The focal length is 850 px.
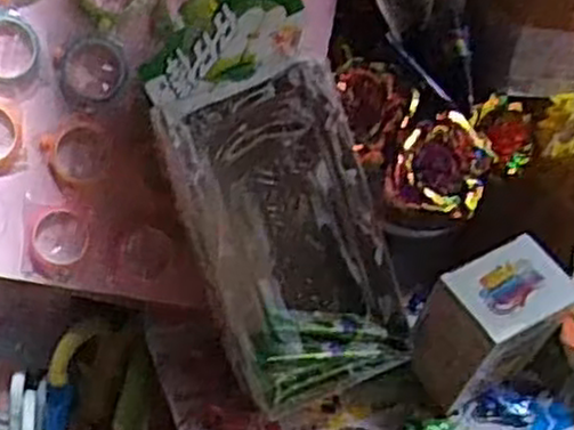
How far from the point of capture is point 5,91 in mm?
596

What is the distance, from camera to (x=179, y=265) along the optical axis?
633mm

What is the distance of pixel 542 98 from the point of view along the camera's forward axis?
683mm

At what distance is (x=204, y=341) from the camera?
652mm

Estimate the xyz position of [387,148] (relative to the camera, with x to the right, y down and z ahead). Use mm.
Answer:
(74, -49, 644)

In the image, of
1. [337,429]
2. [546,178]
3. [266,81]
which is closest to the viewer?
[266,81]

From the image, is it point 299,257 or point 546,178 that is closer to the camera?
point 299,257

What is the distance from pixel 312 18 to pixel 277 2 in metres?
0.091

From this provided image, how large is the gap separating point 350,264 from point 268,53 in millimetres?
156

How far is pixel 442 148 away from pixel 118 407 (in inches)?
13.81

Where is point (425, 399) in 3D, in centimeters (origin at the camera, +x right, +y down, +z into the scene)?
(10.1, 13.6, 62.7)

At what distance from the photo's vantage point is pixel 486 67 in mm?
671

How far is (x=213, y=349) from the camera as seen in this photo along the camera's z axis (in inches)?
25.64

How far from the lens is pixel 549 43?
65.3 cm

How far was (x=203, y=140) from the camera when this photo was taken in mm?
558

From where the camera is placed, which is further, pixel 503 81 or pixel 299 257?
pixel 503 81

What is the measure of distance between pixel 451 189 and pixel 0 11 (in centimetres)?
34.3

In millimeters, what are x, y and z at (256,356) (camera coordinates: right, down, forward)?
(-21, 98, 583)

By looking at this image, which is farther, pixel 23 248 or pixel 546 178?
pixel 546 178

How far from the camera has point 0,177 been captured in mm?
601

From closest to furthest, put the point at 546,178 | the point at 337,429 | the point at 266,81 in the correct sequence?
the point at 266,81
the point at 337,429
the point at 546,178

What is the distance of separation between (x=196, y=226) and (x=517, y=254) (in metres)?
0.221

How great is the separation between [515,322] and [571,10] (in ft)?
0.767
